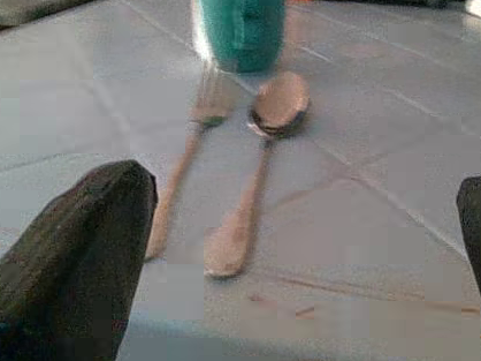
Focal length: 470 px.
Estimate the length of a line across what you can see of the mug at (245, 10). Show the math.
Actual size ≈ 7.5 cm
Endpoints: (192, 10), (284, 10)
Size in the image = 284 - 192 = 92 px
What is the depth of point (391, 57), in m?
0.471
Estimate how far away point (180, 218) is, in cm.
22.1
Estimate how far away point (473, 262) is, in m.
0.095
